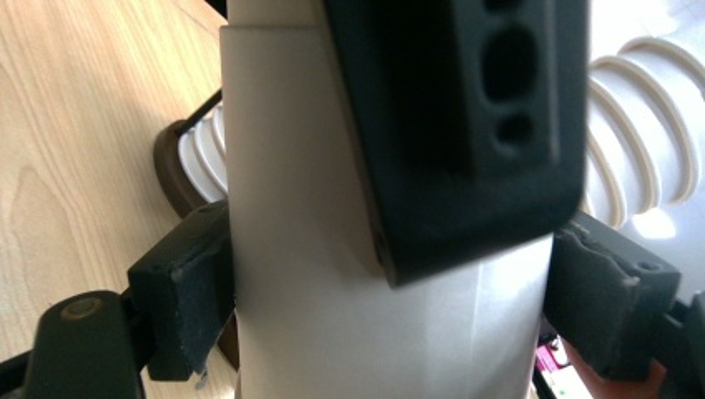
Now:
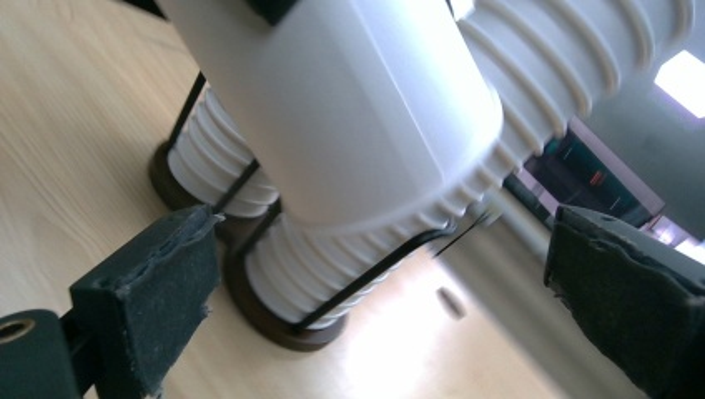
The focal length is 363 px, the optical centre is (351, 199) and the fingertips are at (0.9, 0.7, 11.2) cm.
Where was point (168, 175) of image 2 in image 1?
[175, 157]
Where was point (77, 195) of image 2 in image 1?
[75, 152]
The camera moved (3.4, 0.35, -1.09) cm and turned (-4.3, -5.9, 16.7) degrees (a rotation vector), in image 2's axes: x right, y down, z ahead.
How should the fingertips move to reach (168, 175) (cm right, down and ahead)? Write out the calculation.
In image 1: (175, 157)
Lens distortion: small
With the camera's turn undone = (175, 157) rotated by (4.3, 5.9, -16.7) degrees = (210, 177)
Shift in x = 210 - 168 = 42 px
Pixels from centre = 210 - 351 = -141 px
Depth = (focal length * move right - pixels from centre * move ahead) / shift = (363 * 3.4 - (-141) * (-1.09)) / 42 = (1234.2 - 153.69) / 42 = 1080.51 / 42 = 25.7 cm
Right of the camera = (x - centre x) * depth / focal length = (168 - 351) * 25.7 / 363 = -13.0 cm
Down from the camera = (y - centre y) * depth / focal length = (175 - 199) * 25.7 / 363 = -1.7 cm
From the fingertips = (right, down, depth) - fingertips = (-13.0, -1.7, 25.7) - (0.9, 0.7, 11.2) = (-13.9, -2.4, 14.5) cm
Would the fingertips close on that exact spot? no
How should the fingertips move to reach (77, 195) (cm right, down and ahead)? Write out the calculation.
In image 1: (75, 152)
Lens distortion: small
With the camera's turn undone = (75, 152) rotated by (4.3, 5.9, -16.7) degrees = (123, 200)
Shift in x = 123 - 77 = 46 px
Pixels from centre = 123 - 351 = -228 px
Depth = (focal length * move right - pixels from centre * move ahead) / shift = (363 * 3.4 - (-228) * (-1.09)) / 46 = (1234.2 - 248.52) / 46 = 985.68 / 46 = 21.4 cm
Right of the camera ~ -16.4 cm
Down from the camera ~ -0.2 cm
From the fingertips = (right, down, depth) - fingertips = (-16.4, -0.2, 21.4) - (0.9, 0.7, 11.2) = (-17.3, -0.9, 10.2) cm
Would the fingertips close on that exact spot? no
